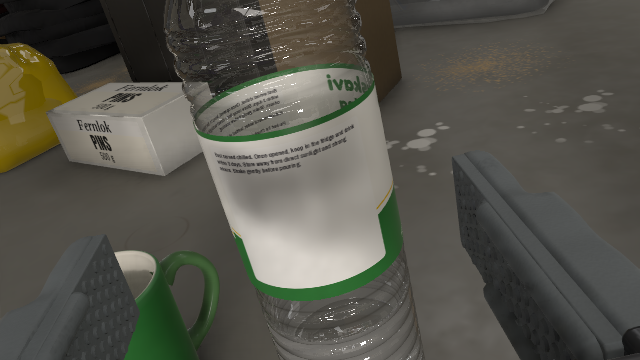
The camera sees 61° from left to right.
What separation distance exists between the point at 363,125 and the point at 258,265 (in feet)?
0.275

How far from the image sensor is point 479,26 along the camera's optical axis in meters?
1.007

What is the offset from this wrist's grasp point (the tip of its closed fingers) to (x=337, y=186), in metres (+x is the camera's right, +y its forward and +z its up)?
(0.016, 0.079, 0.013)

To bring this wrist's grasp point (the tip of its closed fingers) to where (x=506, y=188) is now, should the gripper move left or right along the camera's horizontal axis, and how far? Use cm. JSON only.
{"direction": "right", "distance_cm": 5.1}

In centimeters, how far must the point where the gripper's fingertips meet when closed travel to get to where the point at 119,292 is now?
4.8

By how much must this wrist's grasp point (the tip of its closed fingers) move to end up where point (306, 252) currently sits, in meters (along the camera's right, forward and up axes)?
(0.003, 0.090, -0.016)

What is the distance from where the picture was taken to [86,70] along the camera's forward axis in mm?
1512

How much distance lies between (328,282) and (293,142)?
72 millimetres

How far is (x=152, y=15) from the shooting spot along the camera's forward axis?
38.90 inches

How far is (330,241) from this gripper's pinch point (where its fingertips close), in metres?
0.090

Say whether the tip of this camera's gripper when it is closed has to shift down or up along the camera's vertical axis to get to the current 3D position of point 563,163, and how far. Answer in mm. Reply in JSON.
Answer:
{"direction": "up", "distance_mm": 32}

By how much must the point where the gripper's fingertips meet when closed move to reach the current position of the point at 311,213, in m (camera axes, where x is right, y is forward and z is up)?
(0.005, 0.081, 0.002)

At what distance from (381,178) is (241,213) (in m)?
0.066

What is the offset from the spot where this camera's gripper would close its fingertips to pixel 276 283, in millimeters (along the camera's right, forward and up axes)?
(-12, 105, -33)

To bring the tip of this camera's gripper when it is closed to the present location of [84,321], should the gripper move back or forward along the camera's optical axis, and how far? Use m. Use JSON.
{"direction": "back", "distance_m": 0.029}

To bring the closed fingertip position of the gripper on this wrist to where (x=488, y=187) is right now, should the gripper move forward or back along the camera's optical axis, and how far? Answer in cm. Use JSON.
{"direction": "back", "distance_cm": 2.6}

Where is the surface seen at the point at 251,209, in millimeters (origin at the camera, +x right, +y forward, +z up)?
(-30, 239, -13)

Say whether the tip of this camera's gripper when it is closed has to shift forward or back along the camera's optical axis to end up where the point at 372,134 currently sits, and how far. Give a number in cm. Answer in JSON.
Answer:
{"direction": "forward", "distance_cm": 8.7}

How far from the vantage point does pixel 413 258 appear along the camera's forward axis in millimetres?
447

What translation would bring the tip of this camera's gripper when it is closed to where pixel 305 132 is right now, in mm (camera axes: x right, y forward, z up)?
(3, 65, 35)
